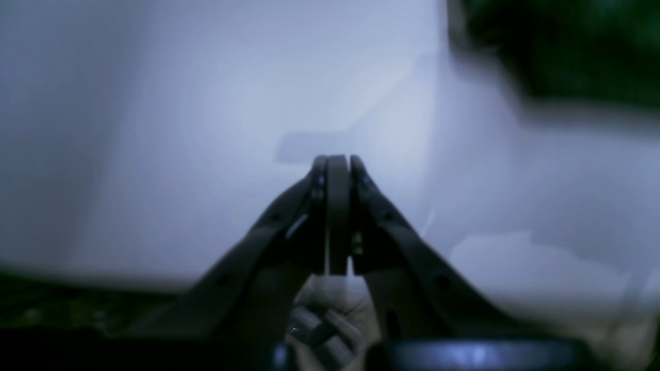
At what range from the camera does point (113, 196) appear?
0.429ft

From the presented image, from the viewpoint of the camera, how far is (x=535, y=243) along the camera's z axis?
0.13 m

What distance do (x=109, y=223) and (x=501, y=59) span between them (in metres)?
0.20

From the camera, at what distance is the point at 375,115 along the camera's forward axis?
127mm

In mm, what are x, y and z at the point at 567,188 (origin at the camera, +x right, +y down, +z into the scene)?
(105, 0, 126)

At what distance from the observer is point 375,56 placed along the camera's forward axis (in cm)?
13.0

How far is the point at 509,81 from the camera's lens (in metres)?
0.13

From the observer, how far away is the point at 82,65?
0.13m

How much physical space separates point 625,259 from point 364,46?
0.15 m

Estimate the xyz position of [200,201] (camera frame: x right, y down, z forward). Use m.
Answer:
(-0.062, 0.006, 0.129)

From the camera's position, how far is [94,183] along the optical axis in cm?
12.9

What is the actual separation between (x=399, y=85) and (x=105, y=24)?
0.14 meters

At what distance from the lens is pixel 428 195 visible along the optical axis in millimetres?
125

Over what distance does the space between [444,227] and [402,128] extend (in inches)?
1.91

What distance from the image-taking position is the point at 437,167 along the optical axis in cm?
12.6

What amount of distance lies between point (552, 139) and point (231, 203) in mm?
150

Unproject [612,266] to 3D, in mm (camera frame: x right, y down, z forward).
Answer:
(126, 36, 126)

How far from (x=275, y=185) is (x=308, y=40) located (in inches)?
2.76
